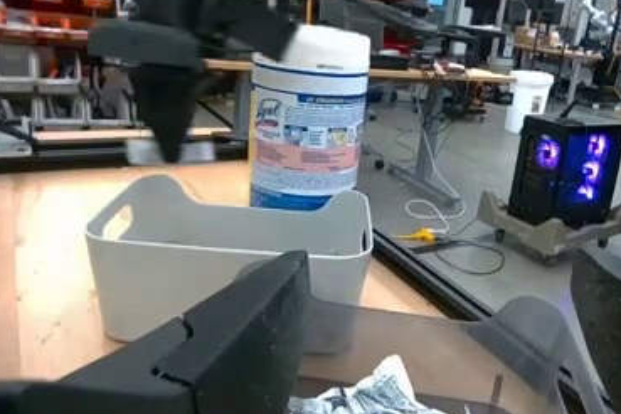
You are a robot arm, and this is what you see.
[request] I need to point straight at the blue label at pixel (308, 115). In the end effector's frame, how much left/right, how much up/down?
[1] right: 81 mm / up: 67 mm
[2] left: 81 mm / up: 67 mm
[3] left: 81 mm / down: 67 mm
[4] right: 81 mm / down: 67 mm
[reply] [3] left: 81 mm / down: 67 mm
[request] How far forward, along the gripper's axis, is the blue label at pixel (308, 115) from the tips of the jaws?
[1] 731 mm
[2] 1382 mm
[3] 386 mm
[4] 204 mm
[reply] [3] 386 mm
